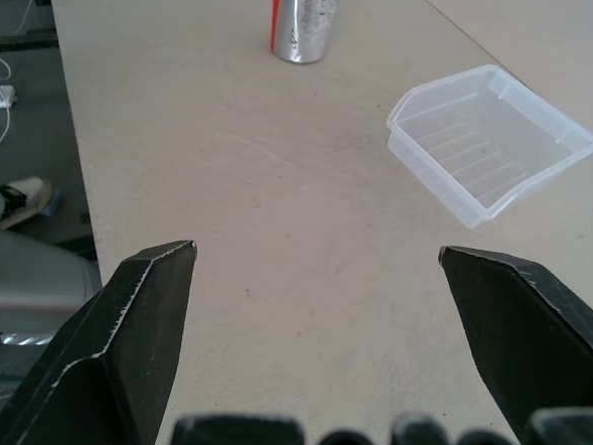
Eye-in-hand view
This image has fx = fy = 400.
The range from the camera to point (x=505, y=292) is 7.8 centimeters.
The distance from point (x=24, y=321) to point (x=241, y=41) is 33.4 centimeters.
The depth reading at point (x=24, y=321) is 36.8 centimeters.
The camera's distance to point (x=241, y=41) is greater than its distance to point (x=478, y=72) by 6.1 centimeters.
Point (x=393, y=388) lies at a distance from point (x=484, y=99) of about 24.4 centimeters.
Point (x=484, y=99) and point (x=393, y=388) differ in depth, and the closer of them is point (x=393, y=388).
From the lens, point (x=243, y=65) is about 34.6 centimeters away.
